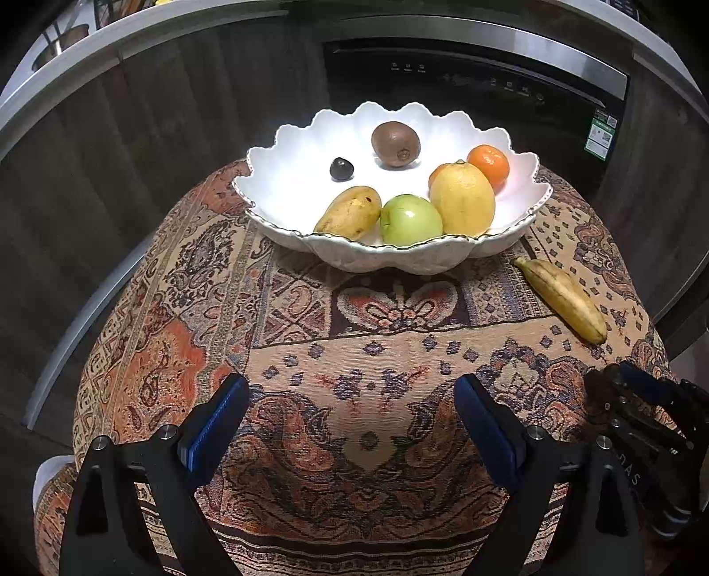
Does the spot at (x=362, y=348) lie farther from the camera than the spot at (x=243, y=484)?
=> Yes.
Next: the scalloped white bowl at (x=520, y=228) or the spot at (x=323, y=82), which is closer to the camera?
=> The scalloped white bowl at (x=520, y=228).
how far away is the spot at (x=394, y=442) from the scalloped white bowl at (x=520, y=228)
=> 5.8 inches.
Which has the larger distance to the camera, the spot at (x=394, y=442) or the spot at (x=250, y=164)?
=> The spot at (x=250, y=164).
